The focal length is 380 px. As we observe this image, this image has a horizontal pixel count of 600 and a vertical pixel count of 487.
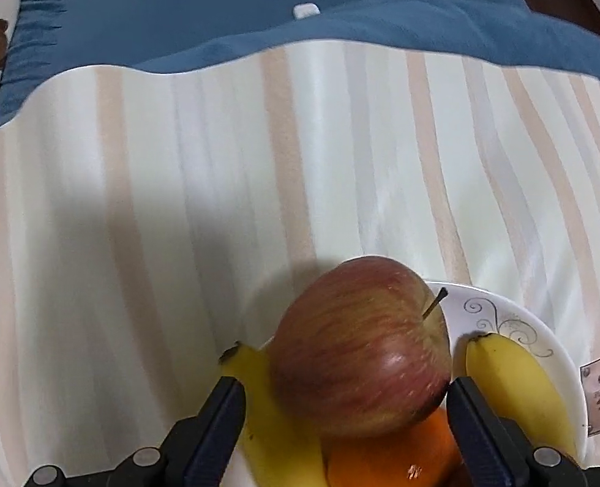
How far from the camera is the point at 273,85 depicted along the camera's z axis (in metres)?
0.15

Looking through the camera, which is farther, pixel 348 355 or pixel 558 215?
pixel 558 215

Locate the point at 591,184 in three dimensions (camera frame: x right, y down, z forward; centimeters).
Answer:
(15.9, -3.8, 15.9)

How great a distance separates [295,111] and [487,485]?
5.96 inches

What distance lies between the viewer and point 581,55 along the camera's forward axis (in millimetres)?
185

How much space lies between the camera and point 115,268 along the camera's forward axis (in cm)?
13.6

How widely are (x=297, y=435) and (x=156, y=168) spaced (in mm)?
116

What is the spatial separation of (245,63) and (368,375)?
0.14 metres

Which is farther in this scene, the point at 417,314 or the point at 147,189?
the point at 147,189

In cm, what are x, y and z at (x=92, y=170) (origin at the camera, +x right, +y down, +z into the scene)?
(-8.3, -3.0, 13.1)

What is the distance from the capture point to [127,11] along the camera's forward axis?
560mm

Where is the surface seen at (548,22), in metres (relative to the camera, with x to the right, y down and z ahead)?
(0.169, -0.167, 0.190)

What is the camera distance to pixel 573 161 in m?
0.16

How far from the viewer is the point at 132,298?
0.14m

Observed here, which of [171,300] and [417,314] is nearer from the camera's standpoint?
[417,314]

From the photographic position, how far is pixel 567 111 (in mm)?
168

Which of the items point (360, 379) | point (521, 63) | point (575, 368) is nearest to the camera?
point (360, 379)

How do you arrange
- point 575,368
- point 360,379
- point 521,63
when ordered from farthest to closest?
1. point 521,63
2. point 575,368
3. point 360,379

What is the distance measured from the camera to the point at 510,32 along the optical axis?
183 mm

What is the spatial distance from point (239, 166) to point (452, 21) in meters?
0.15

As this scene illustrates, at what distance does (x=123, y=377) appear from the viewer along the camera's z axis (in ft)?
0.45

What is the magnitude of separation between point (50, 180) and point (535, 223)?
0.726 feet

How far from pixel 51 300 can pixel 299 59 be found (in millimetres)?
150
